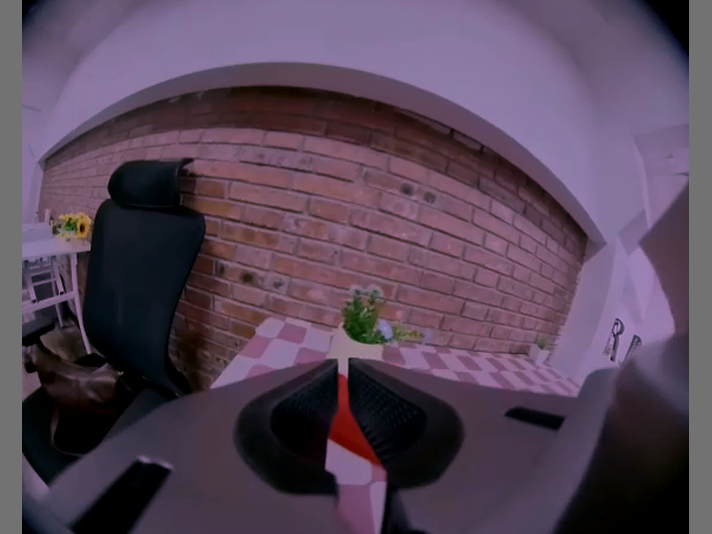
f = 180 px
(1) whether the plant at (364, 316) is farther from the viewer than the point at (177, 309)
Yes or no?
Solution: No.
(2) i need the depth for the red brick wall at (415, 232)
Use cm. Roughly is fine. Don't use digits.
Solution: Fifty centimetres.
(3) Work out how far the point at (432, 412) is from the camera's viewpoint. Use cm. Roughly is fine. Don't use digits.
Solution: Five centimetres.
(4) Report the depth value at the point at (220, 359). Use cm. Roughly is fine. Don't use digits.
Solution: Forty-nine centimetres.
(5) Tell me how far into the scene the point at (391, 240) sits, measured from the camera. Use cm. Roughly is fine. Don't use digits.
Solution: Forty-nine centimetres.
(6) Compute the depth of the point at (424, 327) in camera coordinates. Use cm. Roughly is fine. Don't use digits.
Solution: Fifty-four centimetres.
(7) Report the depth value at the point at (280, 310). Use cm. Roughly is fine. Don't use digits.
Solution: Forty-nine centimetres.
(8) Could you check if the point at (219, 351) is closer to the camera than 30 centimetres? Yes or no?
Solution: No.
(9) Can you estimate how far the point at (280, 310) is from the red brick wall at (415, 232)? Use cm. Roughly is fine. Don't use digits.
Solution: Forty-five centimetres.
